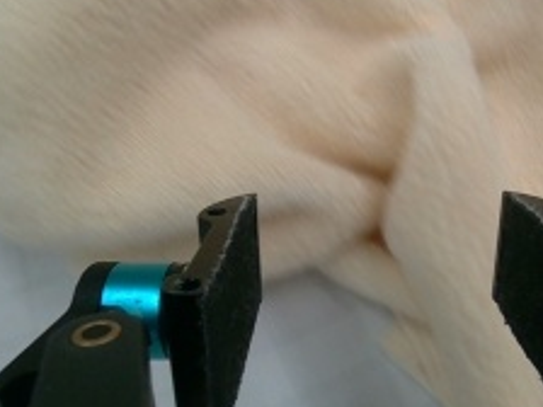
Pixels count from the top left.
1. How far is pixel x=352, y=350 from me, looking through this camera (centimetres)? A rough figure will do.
16 cm
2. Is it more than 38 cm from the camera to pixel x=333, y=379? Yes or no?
no
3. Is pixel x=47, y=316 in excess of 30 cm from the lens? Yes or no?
no
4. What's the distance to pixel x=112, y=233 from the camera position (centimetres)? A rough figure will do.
17 cm
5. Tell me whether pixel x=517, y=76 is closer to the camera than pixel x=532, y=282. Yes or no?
no
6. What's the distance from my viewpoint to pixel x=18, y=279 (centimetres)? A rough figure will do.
20 cm
